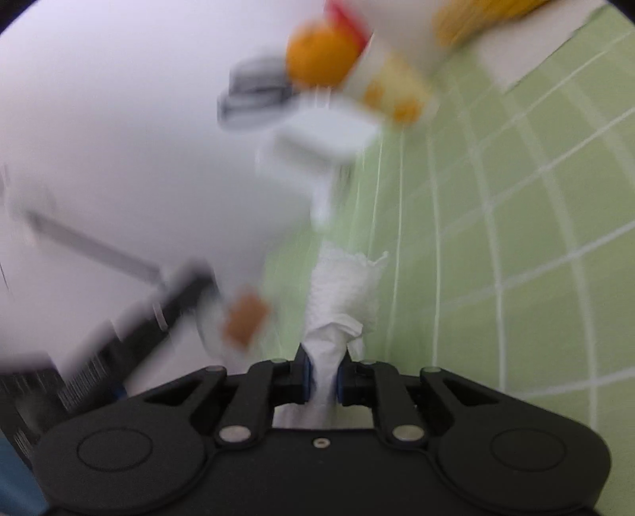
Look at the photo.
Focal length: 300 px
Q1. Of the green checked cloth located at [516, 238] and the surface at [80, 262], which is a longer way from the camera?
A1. The surface at [80, 262], I'd say.

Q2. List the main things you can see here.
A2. Black gripper, white tissue, green cloth, orange round object, pale cup-like item, dark device

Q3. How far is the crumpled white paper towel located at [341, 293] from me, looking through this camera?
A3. The crumpled white paper towel located at [341, 293] sits about 124 millimetres away.

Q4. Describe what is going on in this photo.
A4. A black gripper is holding a crumpled white tissue or paper towel next to a green surface. The view is tilted and partly blurred, with several colourful items at the top and another dark mechanical device at the lower left.

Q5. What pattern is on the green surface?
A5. It has a checked pattern made of pale crossing lines.

